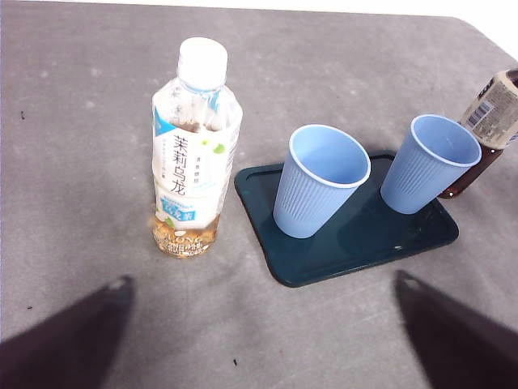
- length of the blue cup near (326, 164): 4.6 inches.
- sensor-to-bottle near (197, 111) distance: 9.5 inches.
- the bottle near (197, 111) grip opening: 2.3 inches.
- the blue cup near (326, 164) width, estimated: 2.8 inches.
